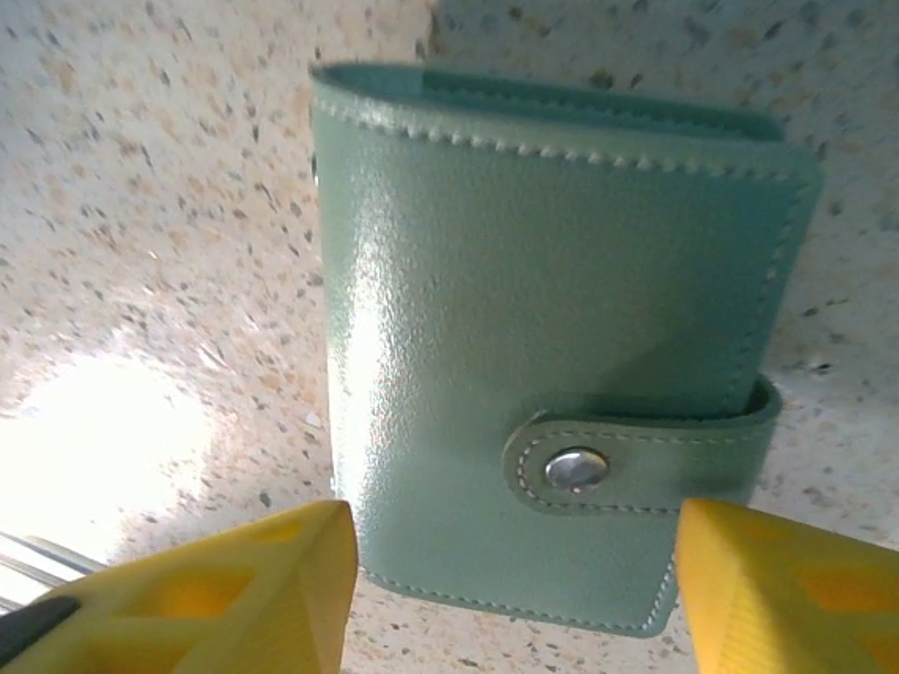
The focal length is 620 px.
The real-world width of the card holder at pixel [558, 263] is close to 7.3 centimetres.
